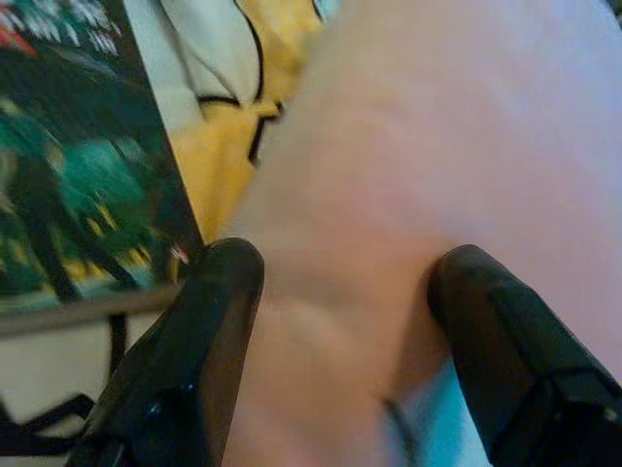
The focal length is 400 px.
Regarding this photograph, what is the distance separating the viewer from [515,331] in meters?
0.07

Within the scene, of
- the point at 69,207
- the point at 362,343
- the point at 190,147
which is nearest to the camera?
the point at 362,343

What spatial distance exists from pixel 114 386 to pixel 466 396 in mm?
63

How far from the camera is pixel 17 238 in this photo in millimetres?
115

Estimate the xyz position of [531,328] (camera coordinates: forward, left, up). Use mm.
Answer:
(65, -36, -16)

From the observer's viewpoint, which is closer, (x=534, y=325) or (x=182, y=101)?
(x=534, y=325)

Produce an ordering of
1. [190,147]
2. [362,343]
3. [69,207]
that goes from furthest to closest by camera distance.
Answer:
[190,147], [69,207], [362,343]

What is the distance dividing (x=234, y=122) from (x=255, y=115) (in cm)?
1.5

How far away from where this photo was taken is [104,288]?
0.416 feet

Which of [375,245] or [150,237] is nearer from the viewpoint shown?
[375,245]

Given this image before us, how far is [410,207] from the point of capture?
0.359ft

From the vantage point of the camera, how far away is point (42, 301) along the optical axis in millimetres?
114

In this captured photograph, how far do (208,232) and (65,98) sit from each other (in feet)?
0.23

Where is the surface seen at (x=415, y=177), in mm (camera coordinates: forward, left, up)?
(113, -29, 16)

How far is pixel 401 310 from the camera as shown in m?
0.10

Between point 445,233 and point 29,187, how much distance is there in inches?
5.04

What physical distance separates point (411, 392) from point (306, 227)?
0.158 feet

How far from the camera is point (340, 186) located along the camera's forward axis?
0.11 metres

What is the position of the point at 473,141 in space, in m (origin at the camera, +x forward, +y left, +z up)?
(0.124, -0.050, 0.029)

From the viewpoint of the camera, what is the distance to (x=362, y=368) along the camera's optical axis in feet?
0.30

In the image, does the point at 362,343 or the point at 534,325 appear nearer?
the point at 534,325

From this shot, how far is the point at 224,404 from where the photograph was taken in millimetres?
68

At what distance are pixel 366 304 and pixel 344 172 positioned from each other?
0.124ft
